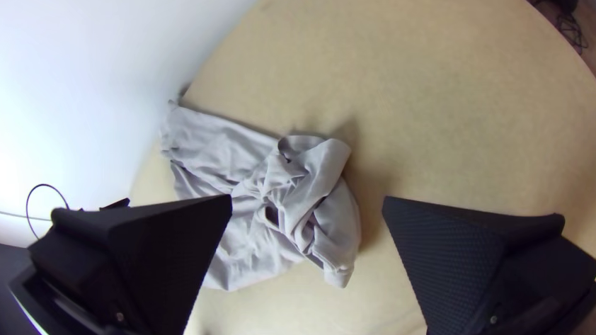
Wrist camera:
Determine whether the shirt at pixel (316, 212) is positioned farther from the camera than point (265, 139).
no

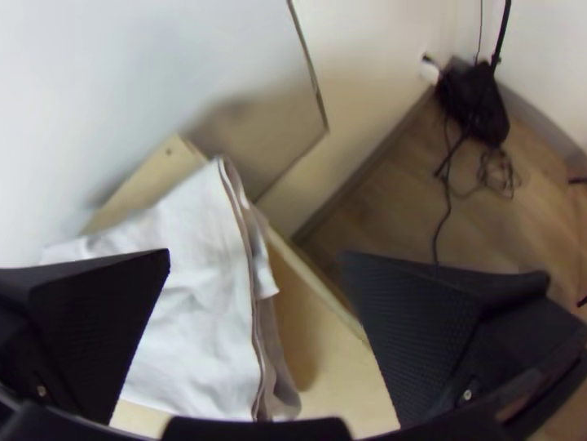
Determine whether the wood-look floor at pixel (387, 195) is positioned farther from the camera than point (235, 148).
yes

